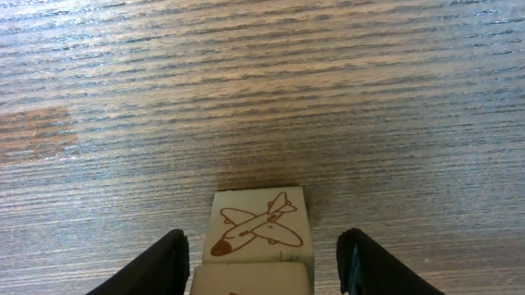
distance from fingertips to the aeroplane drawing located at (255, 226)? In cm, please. 1.0 cm
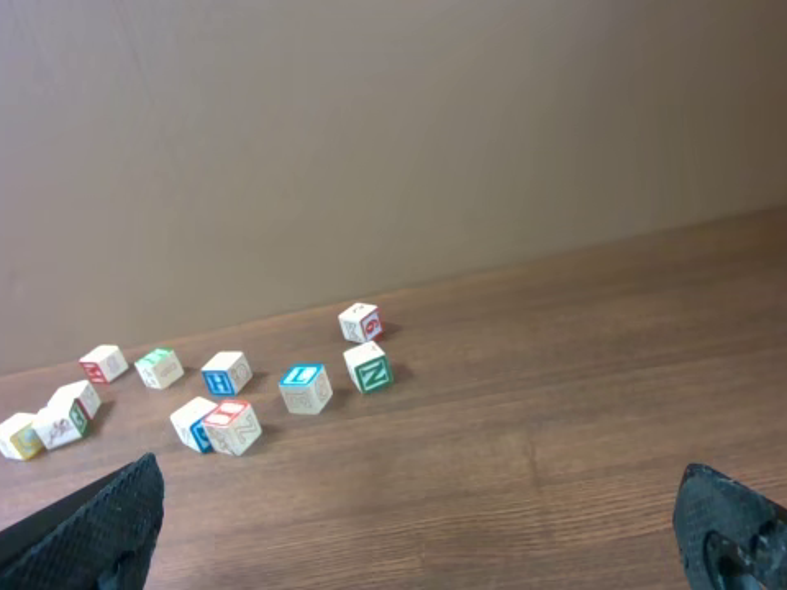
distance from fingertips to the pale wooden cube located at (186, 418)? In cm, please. 38.8 cm
